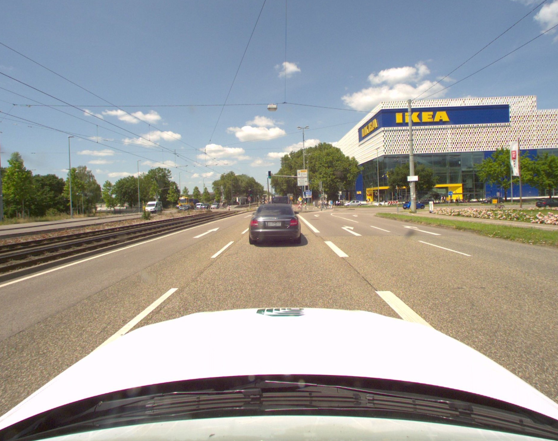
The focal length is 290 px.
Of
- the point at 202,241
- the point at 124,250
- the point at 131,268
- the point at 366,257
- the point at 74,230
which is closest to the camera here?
the point at 131,268

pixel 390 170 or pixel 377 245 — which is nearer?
pixel 377 245

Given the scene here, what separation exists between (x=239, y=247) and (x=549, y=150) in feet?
329

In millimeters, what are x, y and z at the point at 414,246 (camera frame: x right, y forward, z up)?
(4291, 9356, -800)

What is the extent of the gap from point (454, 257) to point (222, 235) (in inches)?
349

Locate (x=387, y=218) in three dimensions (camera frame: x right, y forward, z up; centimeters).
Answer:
(862, 2331, 19)

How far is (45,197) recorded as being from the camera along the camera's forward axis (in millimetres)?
70011

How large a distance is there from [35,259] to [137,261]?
454 centimetres

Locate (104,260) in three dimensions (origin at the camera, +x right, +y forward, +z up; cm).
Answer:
(-466, 781, -104)

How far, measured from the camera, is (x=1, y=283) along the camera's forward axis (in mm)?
5685

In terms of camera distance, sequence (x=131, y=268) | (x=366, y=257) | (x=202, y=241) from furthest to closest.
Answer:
(x=202, y=241) > (x=366, y=257) > (x=131, y=268)

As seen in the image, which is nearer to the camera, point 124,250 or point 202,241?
point 124,250

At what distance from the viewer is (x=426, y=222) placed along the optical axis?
1761 centimetres

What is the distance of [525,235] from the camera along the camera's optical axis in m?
10.4

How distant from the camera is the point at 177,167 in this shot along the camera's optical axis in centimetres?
2973

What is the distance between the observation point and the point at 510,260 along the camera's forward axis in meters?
7.17

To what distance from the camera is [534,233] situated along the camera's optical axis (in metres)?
10.6

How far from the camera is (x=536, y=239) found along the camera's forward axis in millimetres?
9919

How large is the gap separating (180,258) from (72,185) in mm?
49561

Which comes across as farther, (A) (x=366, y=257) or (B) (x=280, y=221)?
(B) (x=280, y=221)

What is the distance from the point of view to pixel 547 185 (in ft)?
247

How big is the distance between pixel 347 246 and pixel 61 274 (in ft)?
25.0

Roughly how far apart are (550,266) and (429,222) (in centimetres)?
1130
